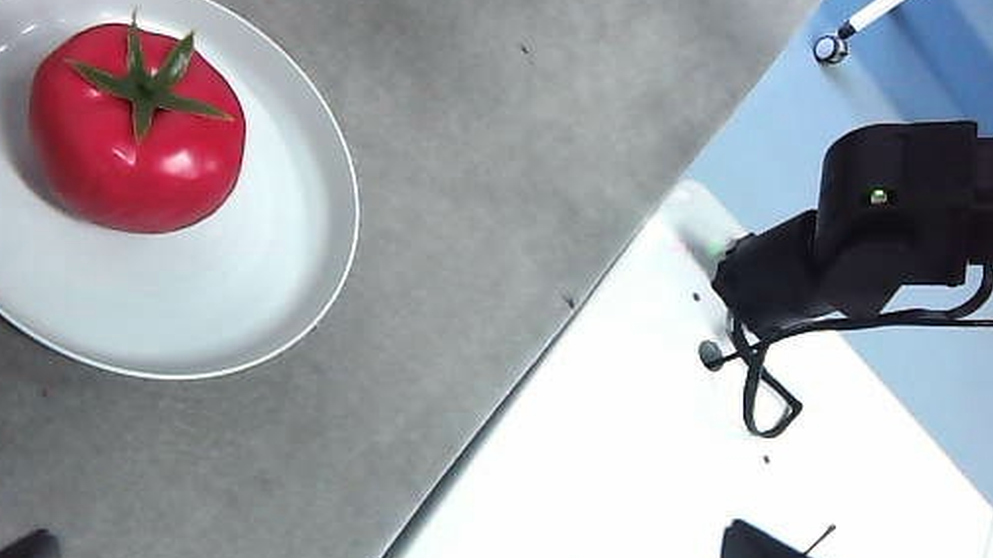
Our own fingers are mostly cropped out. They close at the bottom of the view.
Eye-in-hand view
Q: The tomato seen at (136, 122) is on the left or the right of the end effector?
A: It's left for the tomato seen at (136, 122).
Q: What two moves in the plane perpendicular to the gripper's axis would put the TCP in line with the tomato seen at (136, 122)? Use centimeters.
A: Move 9.6 cm to the left and 2.9 cm up.
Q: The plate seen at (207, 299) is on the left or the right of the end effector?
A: It's left for the plate seen at (207, 299).
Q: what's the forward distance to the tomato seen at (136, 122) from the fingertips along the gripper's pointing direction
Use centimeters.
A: Roughly 23.3 cm.
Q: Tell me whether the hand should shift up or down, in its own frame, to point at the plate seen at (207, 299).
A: In gripper coordinates, pointing straight at the plate seen at (207, 299) requires the gripper to move down.
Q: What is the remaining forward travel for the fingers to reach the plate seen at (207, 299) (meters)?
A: 0.265 m.
